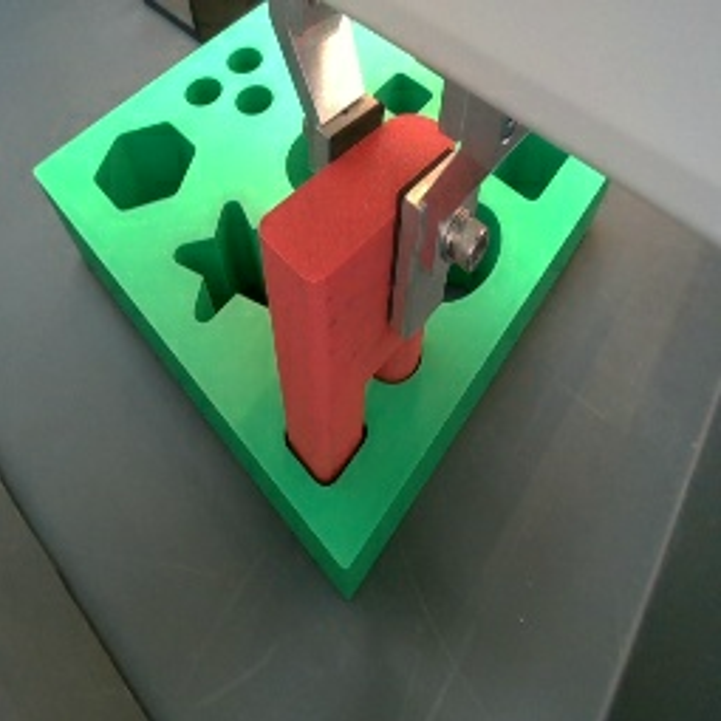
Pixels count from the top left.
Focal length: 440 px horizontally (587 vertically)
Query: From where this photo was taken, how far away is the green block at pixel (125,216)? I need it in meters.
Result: Approximately 0.22 m
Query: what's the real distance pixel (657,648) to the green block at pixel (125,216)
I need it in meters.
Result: Approximately 0.28 m
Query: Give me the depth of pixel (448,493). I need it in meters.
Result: Approximately 0.22 m
